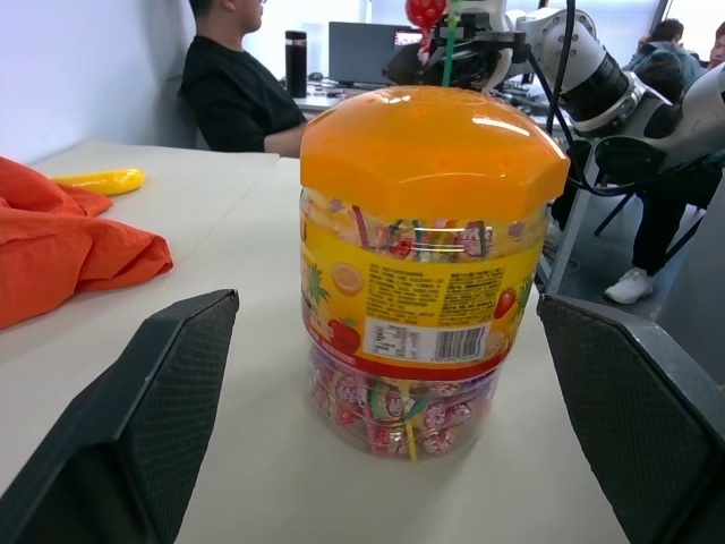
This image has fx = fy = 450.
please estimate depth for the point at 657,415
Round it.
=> 6 cm.
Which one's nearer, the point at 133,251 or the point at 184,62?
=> The point at 133,251.
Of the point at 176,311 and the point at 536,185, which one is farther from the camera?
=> The point at 536,185.
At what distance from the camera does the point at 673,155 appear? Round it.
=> 41 cm.
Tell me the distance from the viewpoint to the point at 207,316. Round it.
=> 8 cm.
